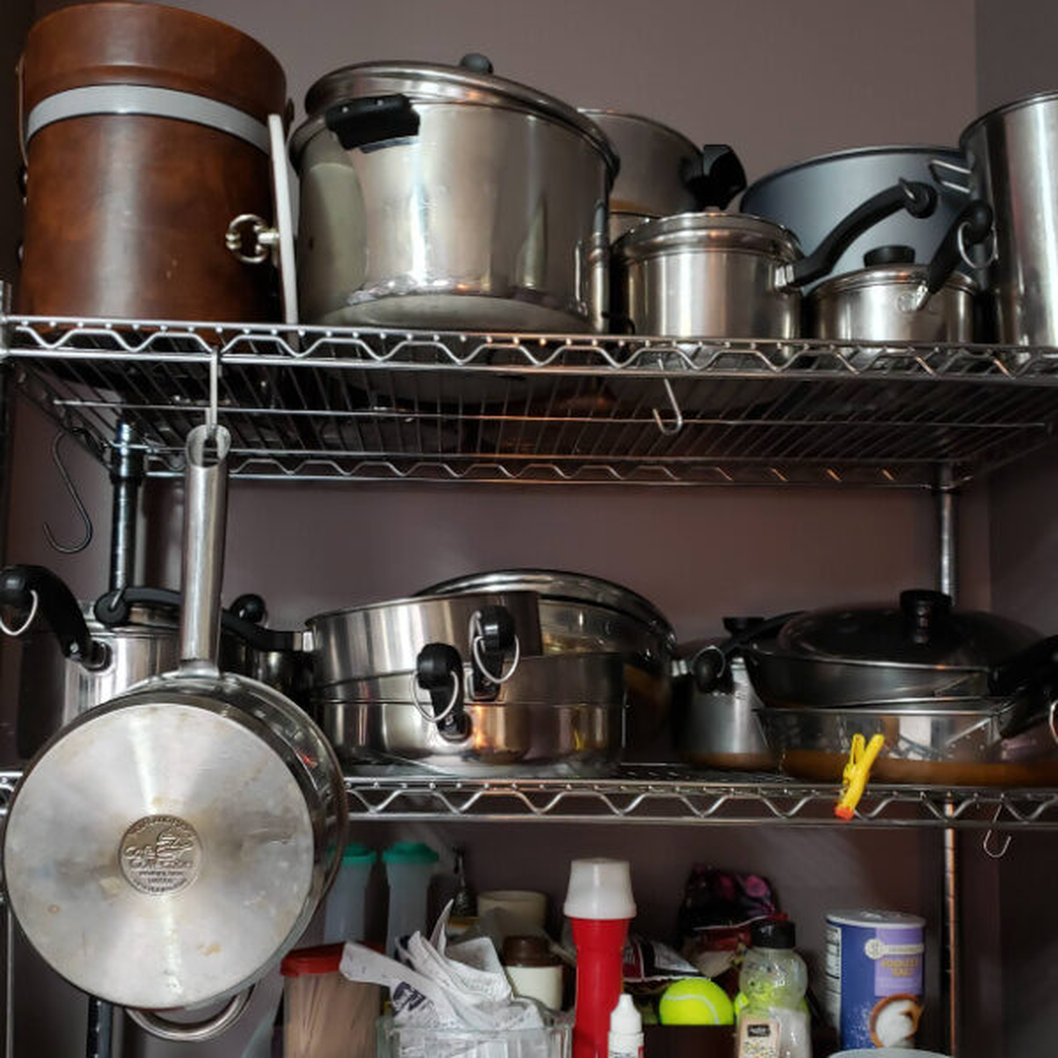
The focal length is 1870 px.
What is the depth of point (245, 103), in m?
1.594
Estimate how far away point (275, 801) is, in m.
1.414
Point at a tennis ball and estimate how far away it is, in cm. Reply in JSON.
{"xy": [695, 1004], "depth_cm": 170.1}
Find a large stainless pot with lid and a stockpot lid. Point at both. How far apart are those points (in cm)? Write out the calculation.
Large stainless pot with lid: pixel (450, 201), depth ≈ 152.3 cm
Stockpot lid: pixel (439, 92), depth ≈ 151.9 cm
Difference in the image plane ≈ 8.9 cm
Depth difference = 152.3 - 151.9 = 0.4 cm
Straight-line distance = √(difference in the image plane² + depth difference²) = √(8.9² + 0.4²) = 8.9 cm
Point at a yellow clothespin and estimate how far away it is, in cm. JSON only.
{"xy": [857, 773], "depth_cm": 154.3}
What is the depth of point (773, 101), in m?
2.062
